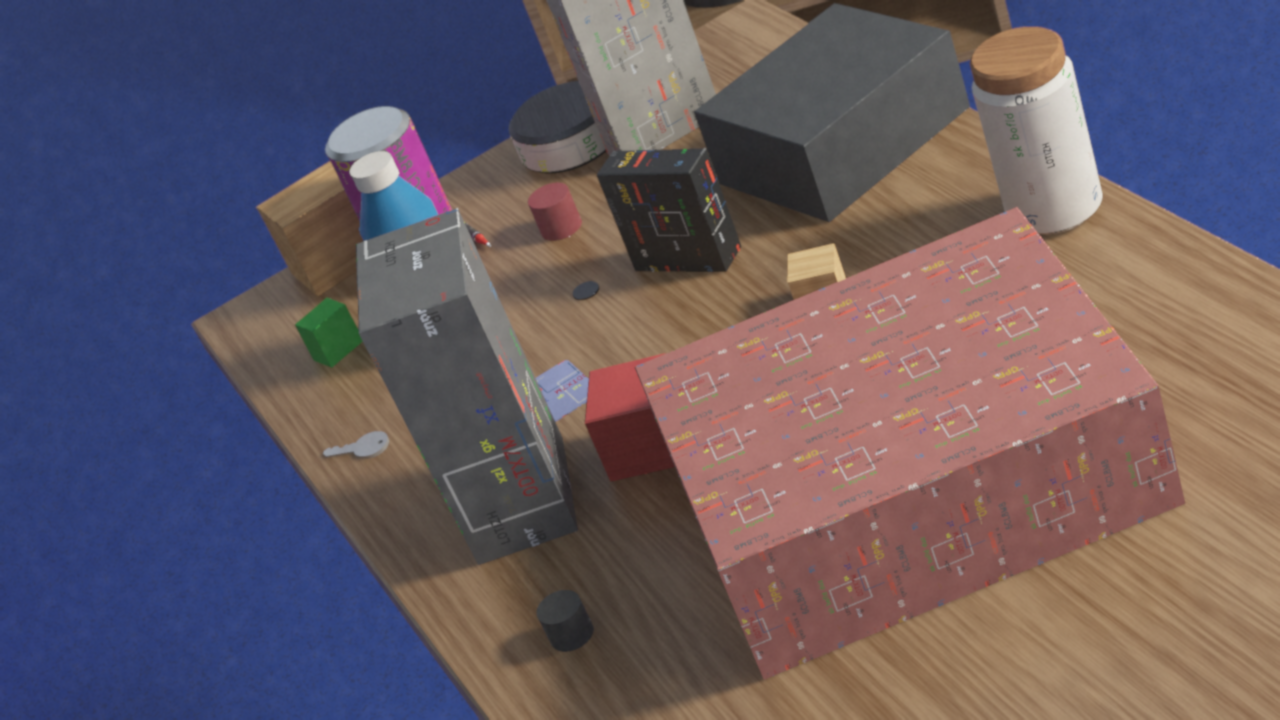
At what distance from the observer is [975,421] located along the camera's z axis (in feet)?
3.588

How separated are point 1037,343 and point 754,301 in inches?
12.02

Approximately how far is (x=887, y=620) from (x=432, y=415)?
29.1cm

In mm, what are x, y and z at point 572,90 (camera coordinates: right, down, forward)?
(-54, -214, 1639)

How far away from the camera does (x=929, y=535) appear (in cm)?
109.0

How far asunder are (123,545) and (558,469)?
1833 mm

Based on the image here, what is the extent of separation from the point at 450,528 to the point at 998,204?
42.8 cm

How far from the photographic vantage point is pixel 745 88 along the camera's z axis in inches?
58.60

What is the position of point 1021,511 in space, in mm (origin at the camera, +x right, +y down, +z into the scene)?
(203, 81, 1096)

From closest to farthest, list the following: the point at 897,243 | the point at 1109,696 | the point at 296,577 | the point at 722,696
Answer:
the point at 1109,696
the point at 722,696
the point at 897,243
the point at 296,577

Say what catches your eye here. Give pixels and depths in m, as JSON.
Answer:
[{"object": "box", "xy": [833, 110], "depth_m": 1.426}, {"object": "block", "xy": [329, 332], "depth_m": 1.493}]

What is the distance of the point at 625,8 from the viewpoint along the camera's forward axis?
1.526m

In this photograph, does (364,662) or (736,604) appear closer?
(736,604)

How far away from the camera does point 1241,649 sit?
3.380 feet

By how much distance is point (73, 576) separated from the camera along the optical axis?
115.85 inches

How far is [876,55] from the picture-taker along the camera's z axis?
146.5 centimetres

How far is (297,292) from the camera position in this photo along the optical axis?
1.603 m

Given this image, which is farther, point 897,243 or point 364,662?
point 364,662
